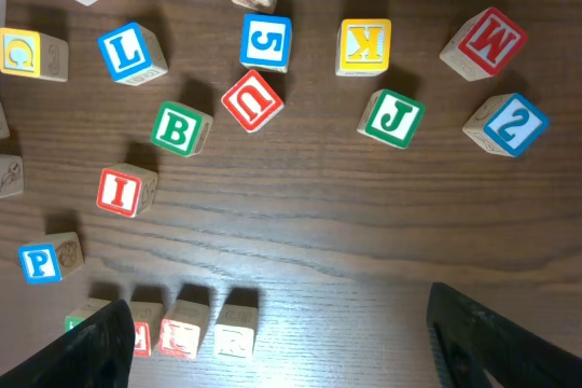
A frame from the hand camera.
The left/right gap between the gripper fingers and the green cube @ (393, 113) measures 8cm right.
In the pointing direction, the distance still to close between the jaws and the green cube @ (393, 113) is 15cm.
